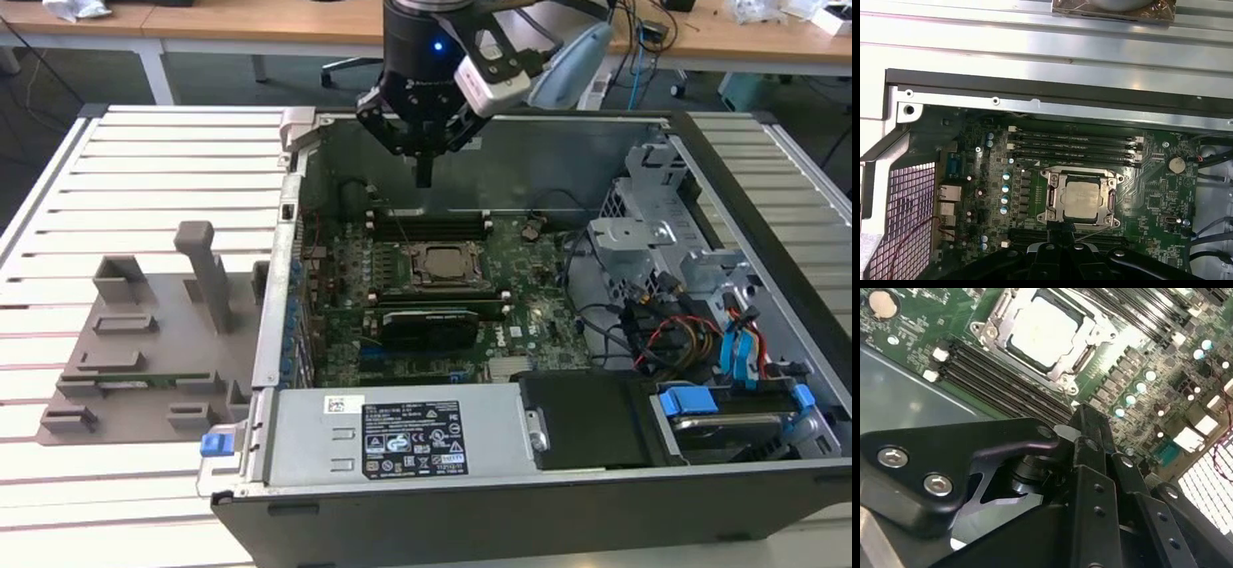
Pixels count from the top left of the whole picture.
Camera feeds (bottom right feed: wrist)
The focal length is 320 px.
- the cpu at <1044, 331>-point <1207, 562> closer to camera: Point <1207, 562>
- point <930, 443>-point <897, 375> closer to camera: Point <930, 443>
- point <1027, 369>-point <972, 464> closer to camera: Point <972, 464>
